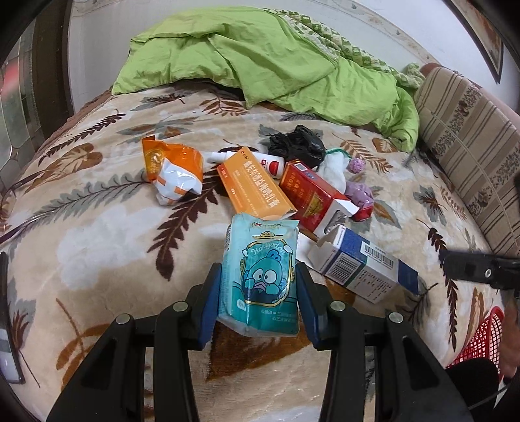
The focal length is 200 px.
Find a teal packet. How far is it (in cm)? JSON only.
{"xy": [257, 302], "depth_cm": 9.9}
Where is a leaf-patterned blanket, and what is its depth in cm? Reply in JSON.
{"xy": [105, 252], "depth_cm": 14.5}
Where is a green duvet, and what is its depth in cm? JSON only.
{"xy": [282, 62], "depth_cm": 41.6}
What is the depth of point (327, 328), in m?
0.070
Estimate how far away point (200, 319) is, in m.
0.073
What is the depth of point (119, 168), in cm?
22.5
